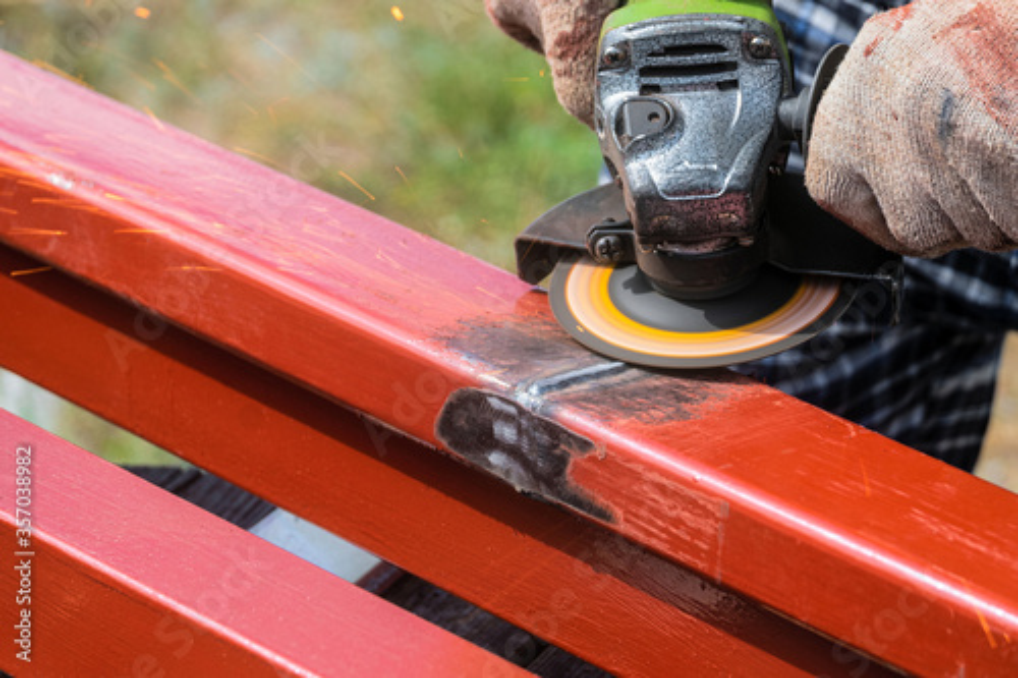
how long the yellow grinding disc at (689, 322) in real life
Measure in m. 0.115 m
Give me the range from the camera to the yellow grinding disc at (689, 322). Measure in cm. 74.2 cm
